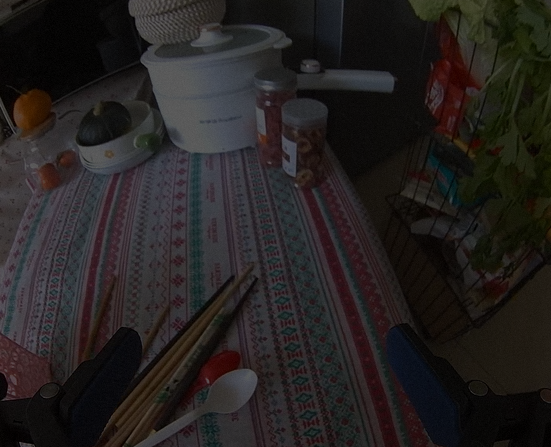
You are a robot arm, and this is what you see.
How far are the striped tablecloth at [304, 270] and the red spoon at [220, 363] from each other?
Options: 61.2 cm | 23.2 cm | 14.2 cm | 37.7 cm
14.2 cm
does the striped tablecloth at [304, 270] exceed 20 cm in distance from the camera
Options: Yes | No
Yes
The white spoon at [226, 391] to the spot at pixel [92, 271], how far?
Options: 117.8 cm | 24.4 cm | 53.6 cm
24.4 cm
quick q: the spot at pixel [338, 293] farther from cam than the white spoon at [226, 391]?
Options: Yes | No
Yes
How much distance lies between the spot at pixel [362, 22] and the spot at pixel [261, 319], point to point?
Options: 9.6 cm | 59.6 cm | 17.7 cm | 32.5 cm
59.6 cm
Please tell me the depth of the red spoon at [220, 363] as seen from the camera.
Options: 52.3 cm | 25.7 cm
25.7 cm
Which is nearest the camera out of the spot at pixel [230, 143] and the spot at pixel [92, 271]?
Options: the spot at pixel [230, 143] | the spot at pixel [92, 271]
the spot at pixel [92, 271]
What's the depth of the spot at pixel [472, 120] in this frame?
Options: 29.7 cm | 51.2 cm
29.7 cm
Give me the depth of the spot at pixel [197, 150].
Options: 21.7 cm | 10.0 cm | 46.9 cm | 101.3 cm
46.9 cm
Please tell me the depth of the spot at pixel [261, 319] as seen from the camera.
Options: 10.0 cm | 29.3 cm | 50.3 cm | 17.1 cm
29.3 cm
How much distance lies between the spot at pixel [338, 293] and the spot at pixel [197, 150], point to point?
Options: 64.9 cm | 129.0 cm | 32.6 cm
32.6 cm
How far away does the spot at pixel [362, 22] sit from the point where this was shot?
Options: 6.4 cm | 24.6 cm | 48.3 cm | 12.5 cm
48.3 cm
